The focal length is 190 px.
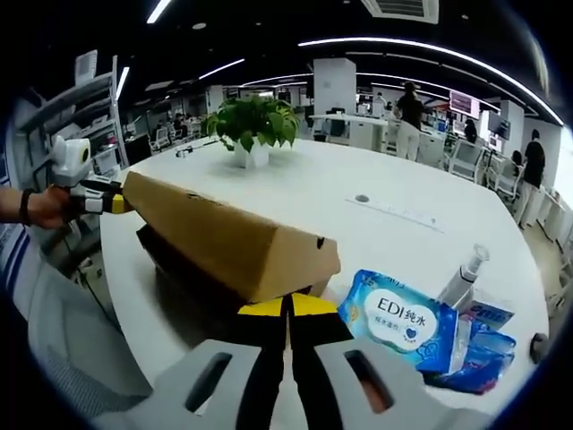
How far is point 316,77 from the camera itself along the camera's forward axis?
4.514 meters

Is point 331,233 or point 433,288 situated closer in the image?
point 433,288

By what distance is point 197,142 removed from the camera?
57.21 inches

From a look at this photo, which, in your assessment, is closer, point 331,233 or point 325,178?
point 331,233

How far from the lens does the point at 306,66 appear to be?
4.631 metres

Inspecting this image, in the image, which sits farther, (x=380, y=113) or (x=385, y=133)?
(x=380, y=113)

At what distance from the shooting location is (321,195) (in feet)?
1.694

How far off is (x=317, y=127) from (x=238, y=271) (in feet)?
15.518

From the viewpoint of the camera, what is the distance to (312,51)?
152.77 inches

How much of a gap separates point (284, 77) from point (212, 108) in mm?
2604

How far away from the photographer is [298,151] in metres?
0.913

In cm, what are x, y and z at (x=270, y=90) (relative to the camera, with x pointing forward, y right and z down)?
(529.8, -55.2, -401.7)

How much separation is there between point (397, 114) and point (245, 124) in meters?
2.523

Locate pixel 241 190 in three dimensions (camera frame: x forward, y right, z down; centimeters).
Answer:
(56.8, -14.2, -6.6)

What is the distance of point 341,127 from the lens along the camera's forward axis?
4.075 meters

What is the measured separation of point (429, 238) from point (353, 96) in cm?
550.9

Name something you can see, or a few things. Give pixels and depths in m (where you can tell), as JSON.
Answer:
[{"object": "spray bottle", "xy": [464, 279]}, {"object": "lid", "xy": [215, 233], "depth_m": 0.111}, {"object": "box", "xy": [170, 260], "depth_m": 0.210}, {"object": "light sleeve", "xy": [54, 331]}]

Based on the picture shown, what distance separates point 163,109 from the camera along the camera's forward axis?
4.456 m
